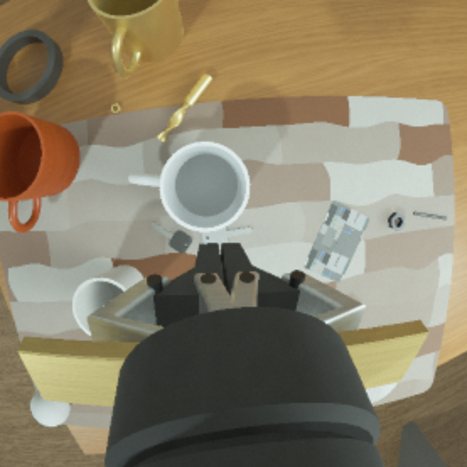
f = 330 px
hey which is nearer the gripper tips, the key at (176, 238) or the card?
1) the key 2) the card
1)
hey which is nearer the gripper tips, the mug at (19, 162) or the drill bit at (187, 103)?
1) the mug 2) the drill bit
2)
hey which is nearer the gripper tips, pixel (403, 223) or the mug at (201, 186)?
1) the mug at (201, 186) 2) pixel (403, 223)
1)
